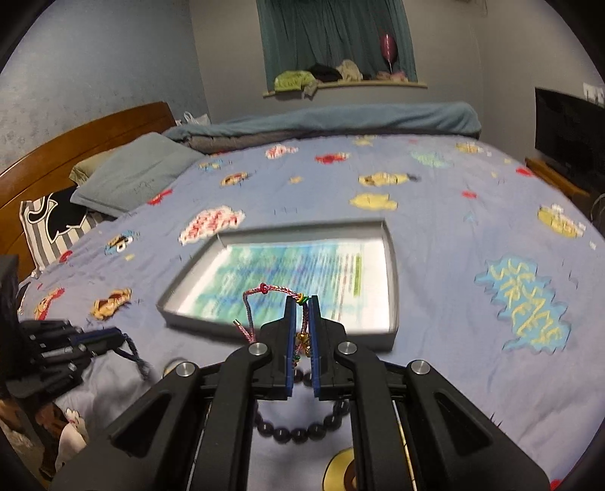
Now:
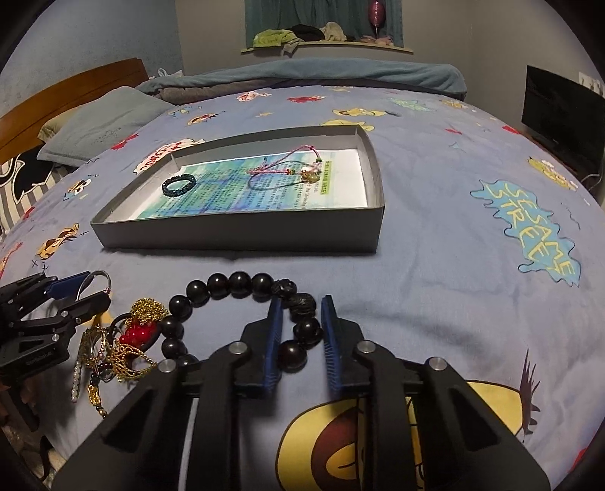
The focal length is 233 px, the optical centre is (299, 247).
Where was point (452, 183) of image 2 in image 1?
[460, 271]
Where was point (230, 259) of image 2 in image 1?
hidden
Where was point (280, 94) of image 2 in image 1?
[307, 149]
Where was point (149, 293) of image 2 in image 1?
hidden
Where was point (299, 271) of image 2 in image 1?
hidden
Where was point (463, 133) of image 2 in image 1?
[478, 196]
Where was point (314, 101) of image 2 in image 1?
[340, 162]
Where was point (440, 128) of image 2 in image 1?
[457, 192]
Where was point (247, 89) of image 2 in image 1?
[274, 141]
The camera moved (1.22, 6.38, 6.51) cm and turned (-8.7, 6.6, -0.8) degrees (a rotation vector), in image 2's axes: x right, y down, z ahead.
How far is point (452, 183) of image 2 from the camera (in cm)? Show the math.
Same point in image 1: (460, 271)
Lens distortion: too large to triangulate
Depth ≈ 20.8 cm
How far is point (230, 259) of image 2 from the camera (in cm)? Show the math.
Same point in image 1: hidden, so can't triangulate
Depth ≈ 16.0 cm
